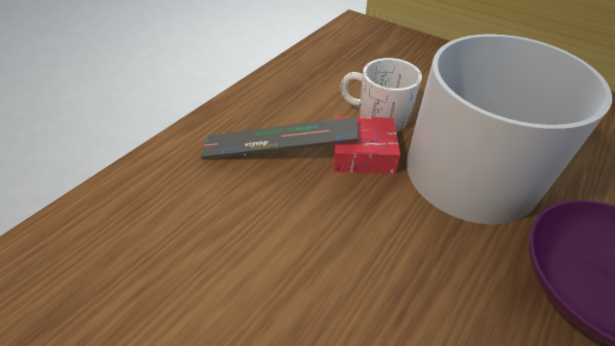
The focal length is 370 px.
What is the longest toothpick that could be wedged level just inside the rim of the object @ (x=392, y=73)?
About 6.9 centimeters.
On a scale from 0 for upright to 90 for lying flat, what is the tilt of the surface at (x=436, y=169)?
About 1°.
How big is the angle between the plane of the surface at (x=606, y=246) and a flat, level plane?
About 41°.
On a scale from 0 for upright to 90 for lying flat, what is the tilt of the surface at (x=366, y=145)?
About 90°.
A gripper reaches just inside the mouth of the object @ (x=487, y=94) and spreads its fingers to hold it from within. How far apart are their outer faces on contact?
About 15.5 centimeters.
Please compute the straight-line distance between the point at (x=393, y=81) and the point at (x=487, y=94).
About 12.8 centimeters.
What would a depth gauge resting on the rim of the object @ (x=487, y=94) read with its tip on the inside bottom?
About 13.8 centimeters.
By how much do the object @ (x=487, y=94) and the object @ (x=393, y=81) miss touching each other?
About 2.5 centimeters.
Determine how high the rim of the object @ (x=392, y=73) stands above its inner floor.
About 7.1 centimeters.
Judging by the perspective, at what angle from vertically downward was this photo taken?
About 43°.
